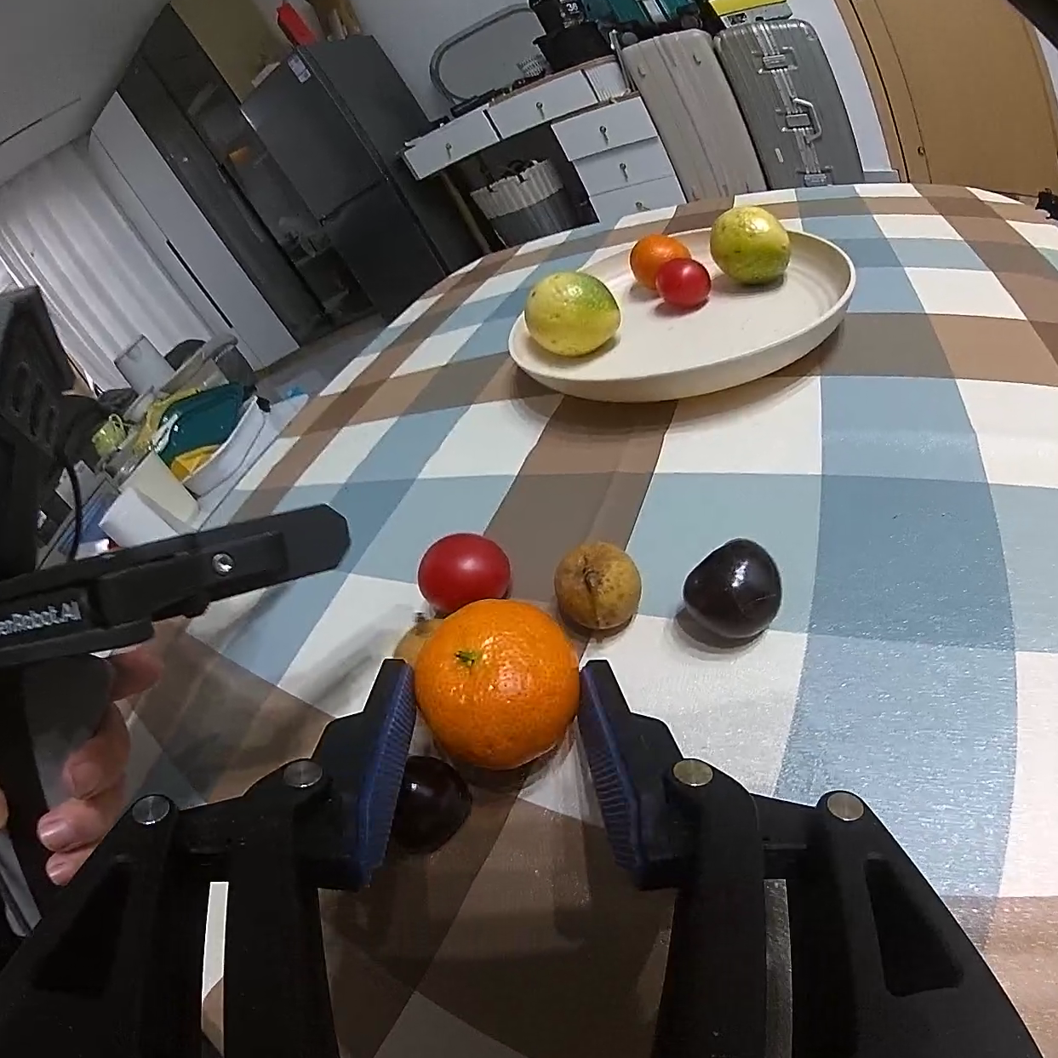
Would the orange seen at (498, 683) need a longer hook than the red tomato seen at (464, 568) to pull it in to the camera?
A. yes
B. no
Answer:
B.
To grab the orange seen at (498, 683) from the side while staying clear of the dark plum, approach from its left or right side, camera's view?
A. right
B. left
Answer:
B.
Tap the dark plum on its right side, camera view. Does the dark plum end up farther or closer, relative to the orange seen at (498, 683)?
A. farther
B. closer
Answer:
B.
